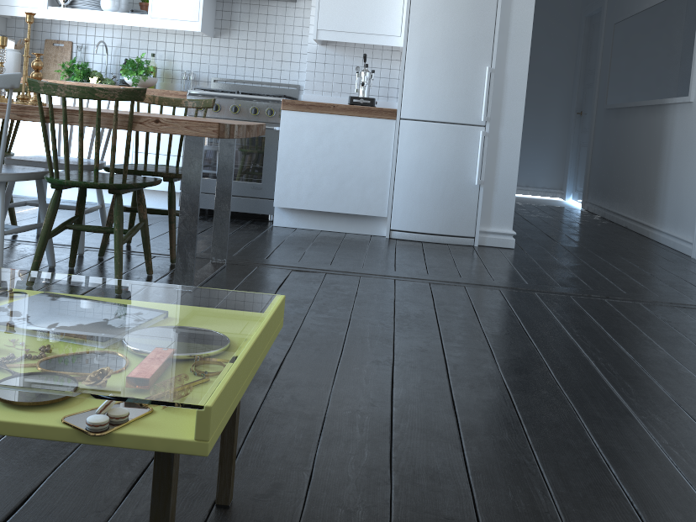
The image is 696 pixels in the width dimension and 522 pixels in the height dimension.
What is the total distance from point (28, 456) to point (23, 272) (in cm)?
366

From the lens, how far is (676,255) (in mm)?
5420

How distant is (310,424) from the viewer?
1.93m

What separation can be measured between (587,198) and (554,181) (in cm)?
132

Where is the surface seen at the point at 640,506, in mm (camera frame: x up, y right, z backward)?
(-521, 629, -1651)

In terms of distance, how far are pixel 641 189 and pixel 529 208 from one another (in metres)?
1.62

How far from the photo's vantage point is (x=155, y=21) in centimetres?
535

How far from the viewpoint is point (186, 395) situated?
350 inches

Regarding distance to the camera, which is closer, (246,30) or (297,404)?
(297,404)

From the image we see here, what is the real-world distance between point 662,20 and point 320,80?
310 centimetres

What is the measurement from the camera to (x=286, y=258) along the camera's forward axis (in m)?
4.05

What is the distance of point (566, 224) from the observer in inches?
268

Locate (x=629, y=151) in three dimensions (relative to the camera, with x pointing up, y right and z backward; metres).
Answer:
(1.05, 2.71, -6.99)

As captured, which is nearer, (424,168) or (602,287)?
(602,287)

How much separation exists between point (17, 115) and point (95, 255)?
0.98 meters

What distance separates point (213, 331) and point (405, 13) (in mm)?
3887

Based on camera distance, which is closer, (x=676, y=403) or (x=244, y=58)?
(x=676, y=403)

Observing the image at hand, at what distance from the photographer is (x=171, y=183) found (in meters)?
3.64

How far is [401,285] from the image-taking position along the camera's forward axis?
3620 mm

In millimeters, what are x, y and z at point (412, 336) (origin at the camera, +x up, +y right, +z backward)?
(-274, 237, -2773)

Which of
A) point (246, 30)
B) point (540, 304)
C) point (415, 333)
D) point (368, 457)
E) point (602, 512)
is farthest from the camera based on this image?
point (246, 30)

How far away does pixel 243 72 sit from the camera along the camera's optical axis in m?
5.74

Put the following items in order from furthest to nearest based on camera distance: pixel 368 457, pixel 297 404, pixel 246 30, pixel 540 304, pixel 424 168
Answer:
pixel 246 30
pixel 424 168
pixel 540 304
pixel 297 404
pixel 368 457
